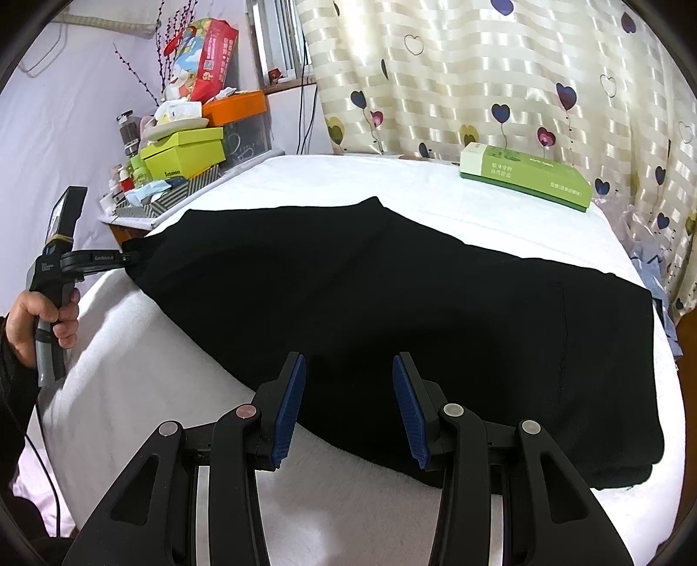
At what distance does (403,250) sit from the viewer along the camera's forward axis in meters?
0.237

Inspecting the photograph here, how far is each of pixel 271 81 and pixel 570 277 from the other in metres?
0.930

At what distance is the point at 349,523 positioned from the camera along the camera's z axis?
0.320 feet

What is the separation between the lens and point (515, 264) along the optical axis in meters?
0.199

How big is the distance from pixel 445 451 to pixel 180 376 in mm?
191

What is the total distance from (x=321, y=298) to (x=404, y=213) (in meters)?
0.170

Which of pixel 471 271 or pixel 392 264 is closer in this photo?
pixel 471 271

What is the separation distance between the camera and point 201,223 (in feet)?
1.142

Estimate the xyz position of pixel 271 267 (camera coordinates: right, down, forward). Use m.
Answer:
(-0.069, -0.024, 0.243)

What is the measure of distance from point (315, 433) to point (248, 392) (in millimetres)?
56

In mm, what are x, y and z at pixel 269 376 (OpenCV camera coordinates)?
(-48, 53, 161)

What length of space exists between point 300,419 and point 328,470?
0.034 meters

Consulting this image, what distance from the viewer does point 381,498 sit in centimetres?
10.6

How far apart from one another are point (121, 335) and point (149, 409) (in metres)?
0.115

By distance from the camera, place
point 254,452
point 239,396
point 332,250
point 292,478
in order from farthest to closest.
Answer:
point 332,250 > point 239,396 > point 292,478 > point 254,452

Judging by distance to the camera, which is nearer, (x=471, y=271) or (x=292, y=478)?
(x=292, y=478)

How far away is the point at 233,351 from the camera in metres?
0.180

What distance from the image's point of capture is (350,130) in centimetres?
54.0

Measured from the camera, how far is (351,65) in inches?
17.15

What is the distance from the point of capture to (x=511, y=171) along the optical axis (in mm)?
341

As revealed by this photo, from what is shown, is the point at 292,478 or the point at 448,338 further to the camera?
the point at 448,338

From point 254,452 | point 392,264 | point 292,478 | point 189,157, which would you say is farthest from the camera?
point 189,157

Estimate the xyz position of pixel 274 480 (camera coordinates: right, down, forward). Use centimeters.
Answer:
(-3.9, 10.3, 11.8)
